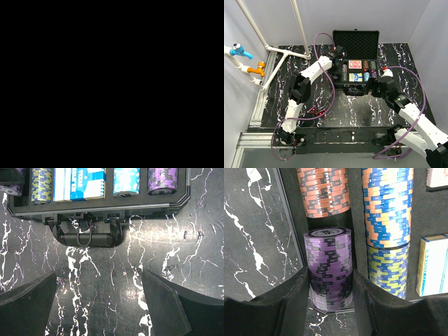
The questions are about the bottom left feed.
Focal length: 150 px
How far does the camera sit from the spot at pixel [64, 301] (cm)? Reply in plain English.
The spot at pixel [64, 301] lies at roughly 31.6cm from the camera.

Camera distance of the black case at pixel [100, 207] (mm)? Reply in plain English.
The black case at pixel [100, 207] sits 242mm from the camera.

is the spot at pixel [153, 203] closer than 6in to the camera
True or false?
False

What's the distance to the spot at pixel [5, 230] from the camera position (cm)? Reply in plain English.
The spot at pixel [5, 230] has a depth from the camera of 36.1cm.

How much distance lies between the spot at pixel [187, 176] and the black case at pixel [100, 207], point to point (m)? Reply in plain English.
The distance of the spot at pixel [187, 176] from the black case at pixel [100, 207] is about 0.128m.

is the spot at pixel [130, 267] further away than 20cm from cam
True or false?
True

